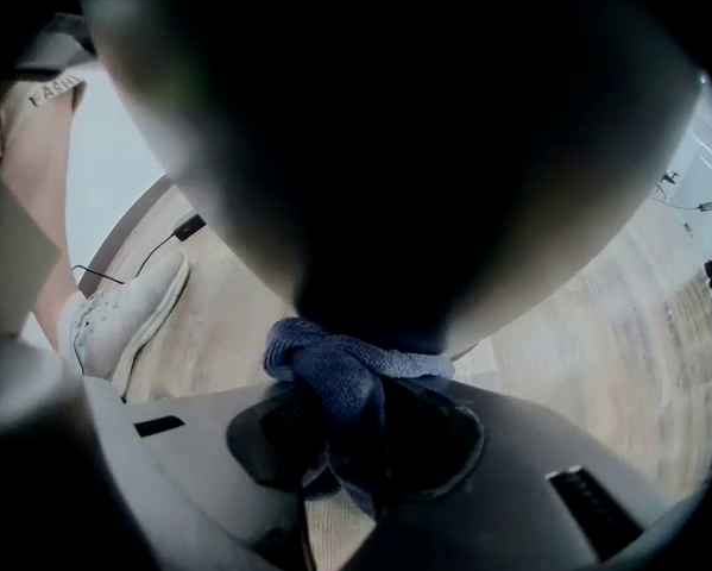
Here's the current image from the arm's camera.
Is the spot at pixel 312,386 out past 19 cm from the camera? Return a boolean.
false

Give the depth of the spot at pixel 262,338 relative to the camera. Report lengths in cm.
16.7

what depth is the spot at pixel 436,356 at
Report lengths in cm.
9.8

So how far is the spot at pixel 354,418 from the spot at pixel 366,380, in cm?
1.9

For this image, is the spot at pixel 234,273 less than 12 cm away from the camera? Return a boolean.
false

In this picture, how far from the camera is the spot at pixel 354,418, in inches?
2.9

